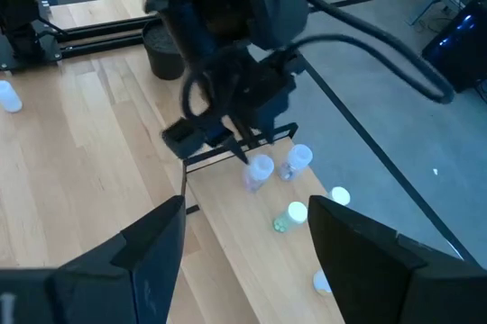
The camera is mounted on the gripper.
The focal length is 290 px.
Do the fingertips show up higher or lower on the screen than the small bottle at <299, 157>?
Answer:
lower
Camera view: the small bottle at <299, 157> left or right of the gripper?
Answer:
right
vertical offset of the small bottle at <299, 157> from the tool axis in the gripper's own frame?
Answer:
8.7 cm down
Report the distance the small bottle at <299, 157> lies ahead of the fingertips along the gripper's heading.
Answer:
about 29.7 cm
